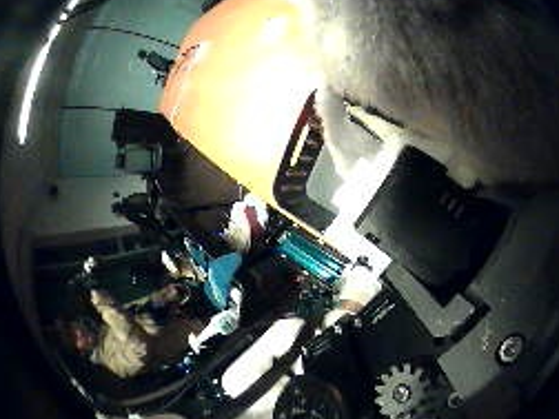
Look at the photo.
Between the spot at (229,80) and the container at (307,151), the one that lies farther from the camera is the spot at (229,80).
Judging by eye, the spot at (249,136) is 62.3 cm from the camera.
Relative to the camera, the spot at (300,89) sits at a depth of 45.7 cm.
The picture puts the spot at (253,63) at a depth of 56.9 cm.
